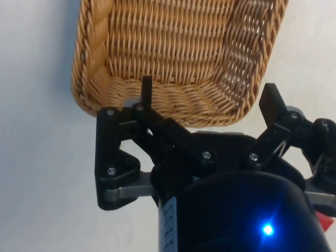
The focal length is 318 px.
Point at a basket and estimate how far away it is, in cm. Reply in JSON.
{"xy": [173, 102], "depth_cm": 34.5}
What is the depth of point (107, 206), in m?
0.15
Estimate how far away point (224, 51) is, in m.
0.36
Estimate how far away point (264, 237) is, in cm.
10.0
